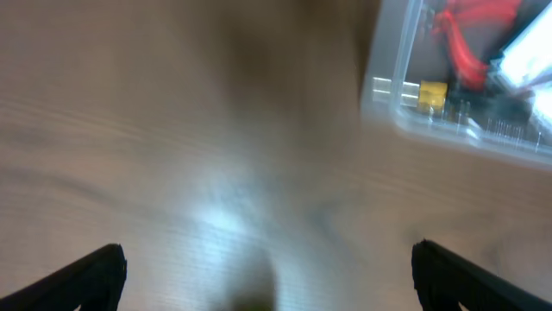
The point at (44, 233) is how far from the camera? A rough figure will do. About 275 mm.
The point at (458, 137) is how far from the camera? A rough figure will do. About 297 mm.
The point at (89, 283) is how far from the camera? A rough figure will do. About 77 mm.
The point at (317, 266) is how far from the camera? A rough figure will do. About 300 mm.
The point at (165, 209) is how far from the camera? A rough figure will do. About 282 mm.
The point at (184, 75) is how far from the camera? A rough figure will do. About 270 mm.
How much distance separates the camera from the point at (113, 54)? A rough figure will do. About 262 mm.
